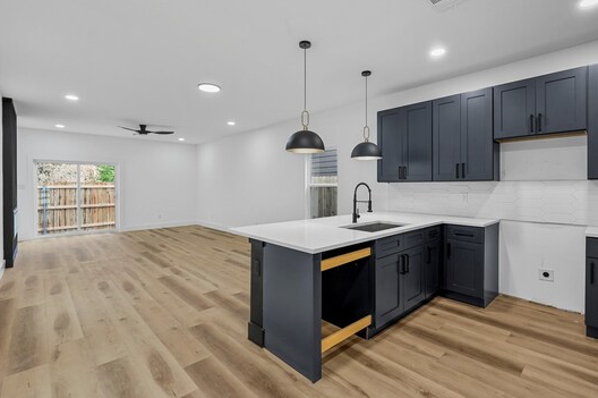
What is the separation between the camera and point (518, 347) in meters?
2.50

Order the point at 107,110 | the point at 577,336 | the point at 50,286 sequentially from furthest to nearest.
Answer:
the point at 107,110 → the point at 50,286 → the point at 577,336

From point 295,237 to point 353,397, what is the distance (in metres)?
1.13

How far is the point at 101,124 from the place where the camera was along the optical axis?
7056 millimetres

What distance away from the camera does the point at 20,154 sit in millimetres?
7557

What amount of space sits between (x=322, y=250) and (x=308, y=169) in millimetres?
4113

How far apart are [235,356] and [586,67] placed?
4069mm

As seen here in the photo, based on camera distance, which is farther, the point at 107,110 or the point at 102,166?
the point at 102,166

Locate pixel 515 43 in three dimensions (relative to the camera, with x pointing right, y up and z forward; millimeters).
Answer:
(2196, 1567, 2892)

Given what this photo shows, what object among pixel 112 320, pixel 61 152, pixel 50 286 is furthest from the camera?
pixel 61 152

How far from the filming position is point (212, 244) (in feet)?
22.6

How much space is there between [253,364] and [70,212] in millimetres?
8379

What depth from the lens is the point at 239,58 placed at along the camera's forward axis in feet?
11.2

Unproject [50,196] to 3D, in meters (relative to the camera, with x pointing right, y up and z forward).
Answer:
(-6.32, 0.08, 8.14)

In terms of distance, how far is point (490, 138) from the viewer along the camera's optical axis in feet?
10.8

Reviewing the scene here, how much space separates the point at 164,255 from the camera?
19.5ft

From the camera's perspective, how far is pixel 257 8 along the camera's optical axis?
7.92ft

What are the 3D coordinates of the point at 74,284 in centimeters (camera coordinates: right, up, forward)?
(-306, -115, 440)

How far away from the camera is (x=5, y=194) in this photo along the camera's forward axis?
5030 mm

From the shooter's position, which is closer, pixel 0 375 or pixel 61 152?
pixel 0 375

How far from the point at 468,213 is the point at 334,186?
7.71 feet

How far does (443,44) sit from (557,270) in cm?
273

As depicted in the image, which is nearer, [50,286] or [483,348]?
[483,348]
